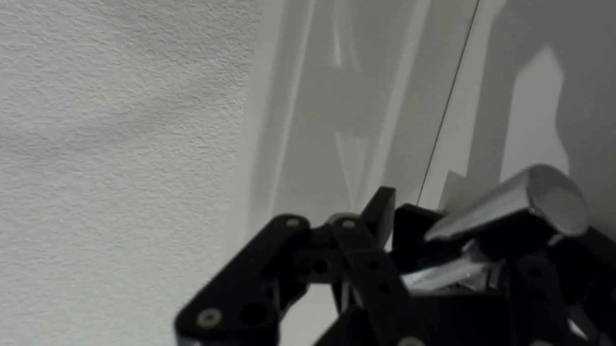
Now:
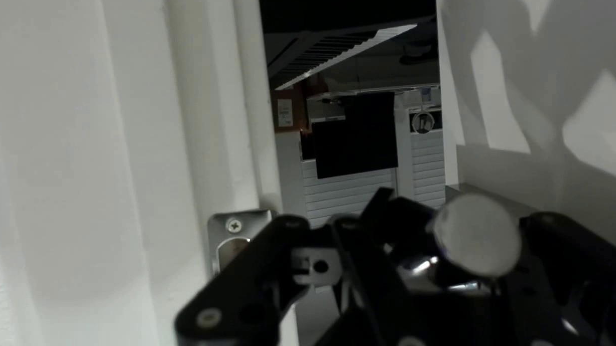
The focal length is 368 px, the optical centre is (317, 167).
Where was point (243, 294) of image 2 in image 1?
on the gripper
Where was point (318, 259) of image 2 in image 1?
on the gripper
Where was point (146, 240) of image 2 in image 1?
hidden
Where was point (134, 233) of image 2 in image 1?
hidden
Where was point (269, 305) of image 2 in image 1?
on the gripper
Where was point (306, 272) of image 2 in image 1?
on the gripper
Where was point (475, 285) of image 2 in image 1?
on the gripper
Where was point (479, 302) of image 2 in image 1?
on the gripper
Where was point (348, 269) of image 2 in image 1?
on the gripper
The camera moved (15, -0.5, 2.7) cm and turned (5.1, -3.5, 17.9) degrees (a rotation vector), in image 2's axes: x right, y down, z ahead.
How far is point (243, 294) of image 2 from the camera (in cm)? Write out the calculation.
In image 1: it moves with the camera, so can't triangulate
Depth ≈ 9.2 cm
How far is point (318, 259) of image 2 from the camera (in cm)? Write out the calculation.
In image 1: it moves with the camera, so can't triangulate
Depth ≈ 11.0 cm
